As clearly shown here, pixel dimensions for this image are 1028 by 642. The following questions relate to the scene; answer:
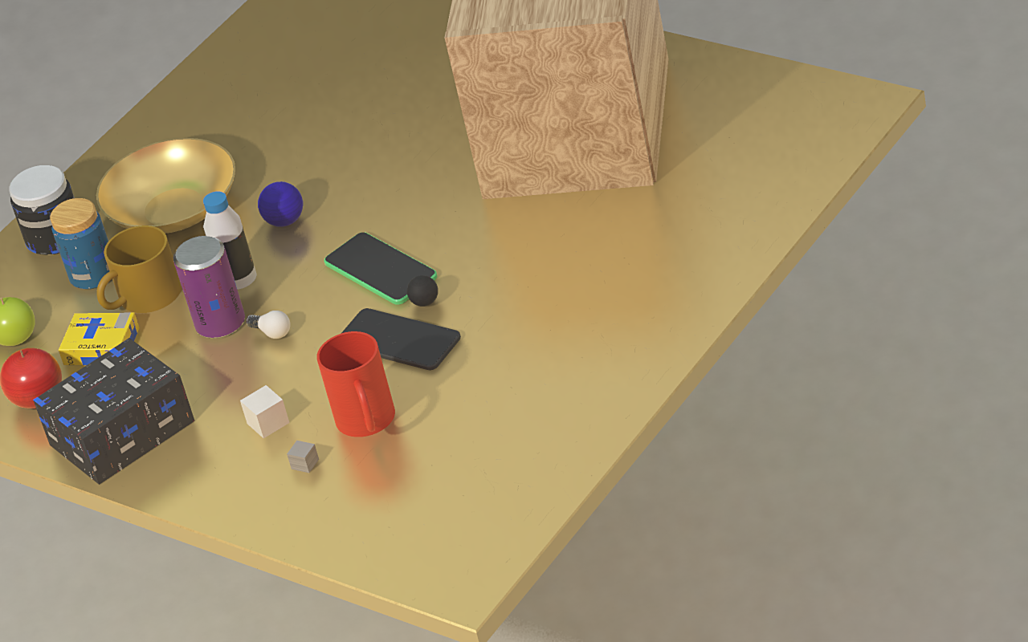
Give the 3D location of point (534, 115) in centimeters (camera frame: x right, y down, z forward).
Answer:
(2.6, -26.3, 415.4)

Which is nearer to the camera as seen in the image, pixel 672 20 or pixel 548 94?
pixel 548 94

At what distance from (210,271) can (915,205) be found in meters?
1.549

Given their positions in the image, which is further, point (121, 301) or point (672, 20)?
point (672, 20)

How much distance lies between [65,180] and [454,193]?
1.702 ft

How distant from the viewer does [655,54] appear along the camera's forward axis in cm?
429.6

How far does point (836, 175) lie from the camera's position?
163.65 inches

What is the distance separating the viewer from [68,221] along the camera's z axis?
4.189 m

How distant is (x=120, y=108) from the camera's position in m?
5.824

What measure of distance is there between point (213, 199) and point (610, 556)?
36.72 inches

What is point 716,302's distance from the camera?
400.7 cm

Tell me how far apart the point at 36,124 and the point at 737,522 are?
1748 millimetres

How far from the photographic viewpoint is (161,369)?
13.043 ft

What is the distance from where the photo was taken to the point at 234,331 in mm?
4126

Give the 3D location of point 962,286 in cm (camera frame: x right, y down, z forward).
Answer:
(69.9, -5.4, 503.9)

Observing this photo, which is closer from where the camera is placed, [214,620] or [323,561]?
[323,561]

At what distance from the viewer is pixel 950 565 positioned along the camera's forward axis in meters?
4.583
